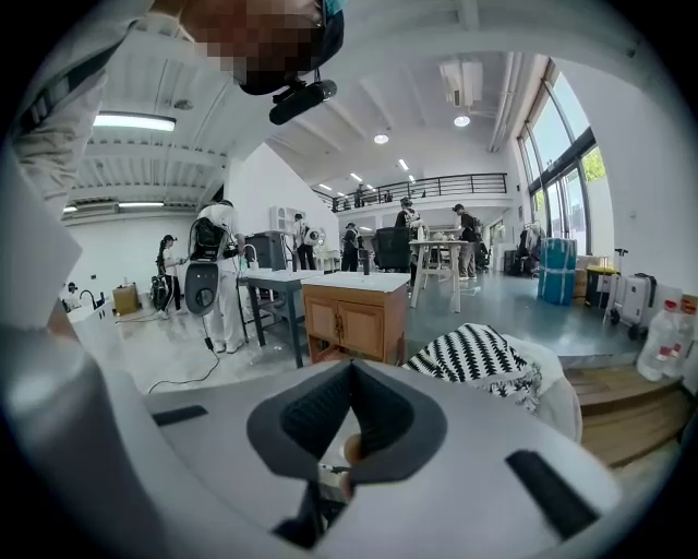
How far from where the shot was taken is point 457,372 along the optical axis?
557 mm

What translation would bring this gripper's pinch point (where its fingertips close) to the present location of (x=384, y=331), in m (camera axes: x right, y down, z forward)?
(0.156, 0.203, 0.672)

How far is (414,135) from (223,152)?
6.259 m

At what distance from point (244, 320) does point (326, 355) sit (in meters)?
1.299

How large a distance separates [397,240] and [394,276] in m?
1.364

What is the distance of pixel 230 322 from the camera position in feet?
4.729

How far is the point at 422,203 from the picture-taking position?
5.707m

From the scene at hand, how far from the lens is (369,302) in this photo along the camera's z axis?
806mm

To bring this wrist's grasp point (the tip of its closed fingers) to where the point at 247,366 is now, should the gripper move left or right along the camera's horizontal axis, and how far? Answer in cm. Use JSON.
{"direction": "left", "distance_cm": 94.3}

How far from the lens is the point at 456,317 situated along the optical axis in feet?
4.847

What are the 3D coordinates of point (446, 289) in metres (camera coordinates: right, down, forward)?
(1.600, 0.186, 2.631)

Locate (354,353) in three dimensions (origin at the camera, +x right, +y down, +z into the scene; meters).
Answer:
(0.008, 0.620, 1.309)

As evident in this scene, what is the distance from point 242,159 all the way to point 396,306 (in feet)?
10.803

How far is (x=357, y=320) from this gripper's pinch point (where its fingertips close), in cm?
77.1

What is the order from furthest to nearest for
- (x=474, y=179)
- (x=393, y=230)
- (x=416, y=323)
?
(x=474, y=179), (x=393, y=230), (x=416, y=323)

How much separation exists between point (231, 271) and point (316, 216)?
408.5cm

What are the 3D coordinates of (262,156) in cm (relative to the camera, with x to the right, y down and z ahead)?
(-218.4, -291.5, 308.6)

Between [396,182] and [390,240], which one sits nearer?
[390,240]

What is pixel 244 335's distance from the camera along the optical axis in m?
1.604

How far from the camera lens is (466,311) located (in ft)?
5.250

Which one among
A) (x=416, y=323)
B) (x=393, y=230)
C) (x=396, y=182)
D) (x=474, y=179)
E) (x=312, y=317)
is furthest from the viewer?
(x=396, y=182)

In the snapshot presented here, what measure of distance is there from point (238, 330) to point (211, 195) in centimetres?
392.1

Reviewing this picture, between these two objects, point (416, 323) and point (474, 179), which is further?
point (474, 179)

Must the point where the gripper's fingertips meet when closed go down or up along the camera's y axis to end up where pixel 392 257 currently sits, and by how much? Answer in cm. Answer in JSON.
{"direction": "up", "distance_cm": 38.1}

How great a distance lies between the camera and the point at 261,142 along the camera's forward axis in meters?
1.785

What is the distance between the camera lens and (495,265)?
211.21 inches

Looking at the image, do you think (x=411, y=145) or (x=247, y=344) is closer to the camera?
(x=247, y=344)
